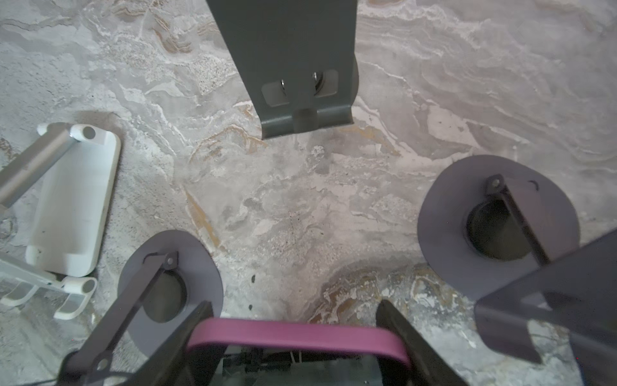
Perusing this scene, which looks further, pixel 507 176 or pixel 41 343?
pixel 41 343

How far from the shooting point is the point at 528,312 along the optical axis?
0.078 m

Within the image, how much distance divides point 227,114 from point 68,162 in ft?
0.491

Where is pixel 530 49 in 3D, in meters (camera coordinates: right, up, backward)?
(0.157, 0.086, -0.142)

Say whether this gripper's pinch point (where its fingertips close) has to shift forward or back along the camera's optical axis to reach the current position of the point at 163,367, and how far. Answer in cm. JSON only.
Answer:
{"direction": "back", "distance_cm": 3.8}

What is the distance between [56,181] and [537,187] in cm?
35.8

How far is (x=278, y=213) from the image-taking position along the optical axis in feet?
0.510

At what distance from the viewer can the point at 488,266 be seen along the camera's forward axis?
12.8cm

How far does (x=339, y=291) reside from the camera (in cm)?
14.1

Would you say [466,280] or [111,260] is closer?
[466,280]

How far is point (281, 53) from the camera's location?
0.102 meters

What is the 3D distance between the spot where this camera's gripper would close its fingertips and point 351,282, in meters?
0.061

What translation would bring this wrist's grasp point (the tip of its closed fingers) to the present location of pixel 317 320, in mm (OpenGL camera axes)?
(17, -30, -47)

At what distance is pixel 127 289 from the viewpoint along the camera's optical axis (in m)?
0.132

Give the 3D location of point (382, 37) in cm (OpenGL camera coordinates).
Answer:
(6.6, 10.6, -16.0)

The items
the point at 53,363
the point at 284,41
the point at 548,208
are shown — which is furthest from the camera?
the point at 53,363

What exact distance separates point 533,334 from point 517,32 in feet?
0.582

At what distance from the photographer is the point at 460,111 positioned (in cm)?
14.4

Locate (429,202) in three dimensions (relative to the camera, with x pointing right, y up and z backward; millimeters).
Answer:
(89, -8, -139)

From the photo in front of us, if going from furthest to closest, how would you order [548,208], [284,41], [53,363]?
[53,363] → [548,208] → [284,41]

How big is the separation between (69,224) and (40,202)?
4.7cm

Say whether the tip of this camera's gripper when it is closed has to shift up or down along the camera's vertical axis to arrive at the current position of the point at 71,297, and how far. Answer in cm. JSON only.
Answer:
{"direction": "down", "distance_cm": 2.8}

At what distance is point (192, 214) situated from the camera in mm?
166

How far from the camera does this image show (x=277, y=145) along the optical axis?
0.162 meters

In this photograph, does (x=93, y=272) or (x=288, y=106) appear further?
(x=93, y=272)

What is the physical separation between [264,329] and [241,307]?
9.7cm

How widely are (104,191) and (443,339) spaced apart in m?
0.261
